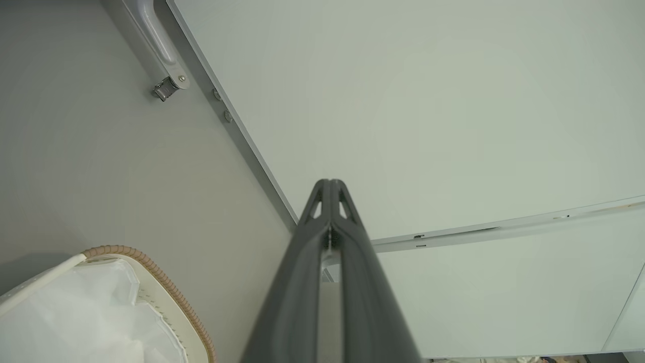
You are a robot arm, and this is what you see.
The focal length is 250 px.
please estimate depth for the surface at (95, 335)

33.2 cm.

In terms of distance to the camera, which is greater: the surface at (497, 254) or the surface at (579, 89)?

the surface at (497, 254)

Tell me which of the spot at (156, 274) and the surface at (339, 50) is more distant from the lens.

My answer is the surface at (339, 50).

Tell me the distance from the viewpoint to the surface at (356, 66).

Close to 58.4 cm.

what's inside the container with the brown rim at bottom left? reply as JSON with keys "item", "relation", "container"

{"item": "white liner or bag", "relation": "in", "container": "container with brown rim"}

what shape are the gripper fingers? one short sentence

They're long and tapered, narrowing to a point where they meet at the tip.

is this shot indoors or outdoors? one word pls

Indoors

